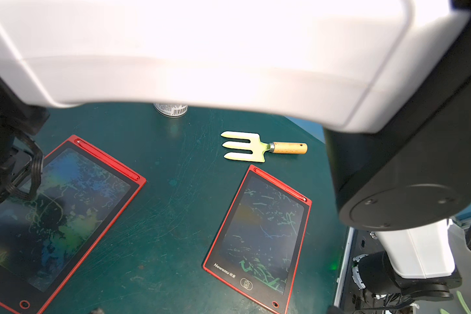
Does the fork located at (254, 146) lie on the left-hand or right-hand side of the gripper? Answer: Looks like right.
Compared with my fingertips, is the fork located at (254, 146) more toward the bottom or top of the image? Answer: The fork located at (254, 146) is nearer the top of the image than the fingertips.
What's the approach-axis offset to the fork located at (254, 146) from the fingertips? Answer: It's 0.39m.
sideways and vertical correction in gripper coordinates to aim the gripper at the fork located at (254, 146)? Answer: Move 0.09m right and 0.05m down.
